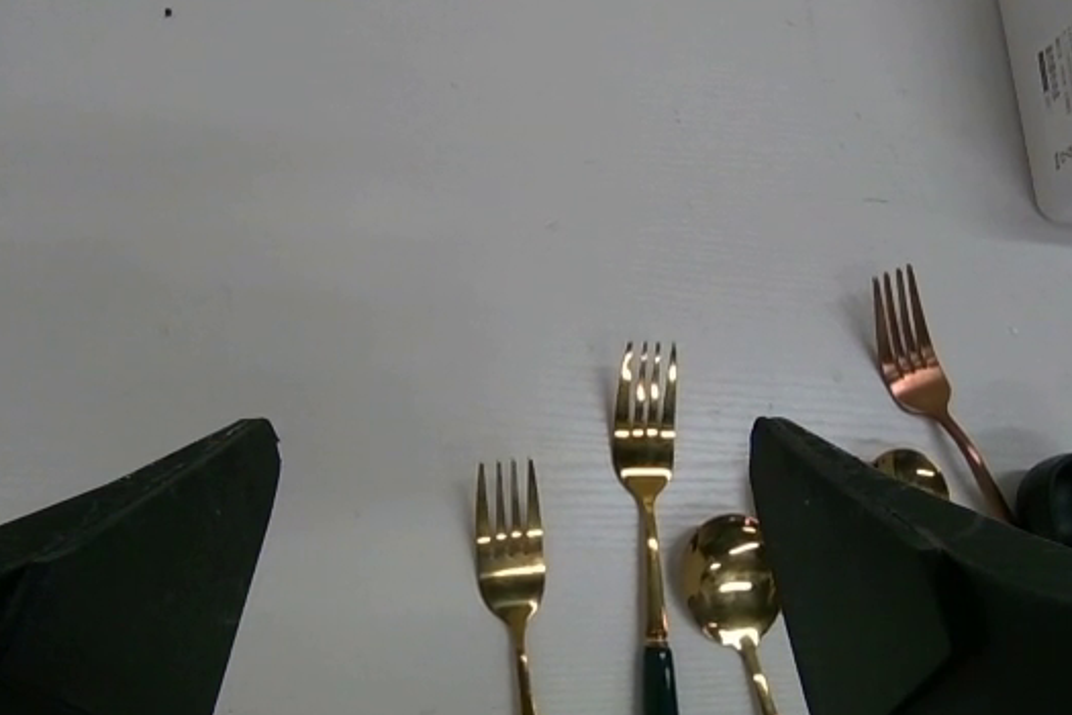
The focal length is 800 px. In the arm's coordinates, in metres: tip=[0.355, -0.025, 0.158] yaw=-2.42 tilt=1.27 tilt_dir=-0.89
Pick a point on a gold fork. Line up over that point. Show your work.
Gold fork: at (915, 378)
Where the gripper would land: (466, 544)
Offset right in the image ≈ 0.181 m
Offset up in the image ≈ 0.068 m
Image right, in the arm's axes = (cos(yaw), sin(yaw)) = (cos(-2.42), sin(-2.42)) = (-0.751, -0.661)
Image up, in the arm's axes = (-sin(yaw), cos(yaw)) = (0.661, -0.751)
Move = offset right × image right + offset up × image up = 0.181 × (-0.751, -0.661) + 0.068 × (0.661, -0.751) = (-0.091, -0.171) m
New position = tip + move = (0.355, -0.025) + (-0.091, -0.171) = (0.264, -0.196) m
Length of the move = √((-0.091)² + (-0.171)²) = 0.194 m
Already lined up (within 0.02 m)? 0.194 ≥ 0.02, so no
